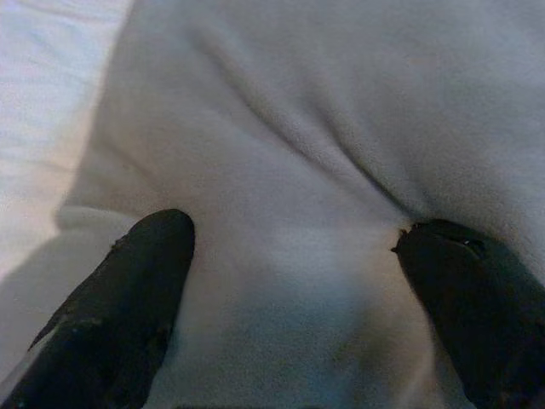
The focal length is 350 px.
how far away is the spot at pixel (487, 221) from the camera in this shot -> 8.6 cm
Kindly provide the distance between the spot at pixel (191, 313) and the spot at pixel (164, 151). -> 5.3 cm
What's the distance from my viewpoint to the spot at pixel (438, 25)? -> 8.7 cm
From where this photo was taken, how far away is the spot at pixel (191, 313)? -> 8.4 cm
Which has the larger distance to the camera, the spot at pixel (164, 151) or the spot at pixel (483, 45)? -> The spot at pixel (164, 151)
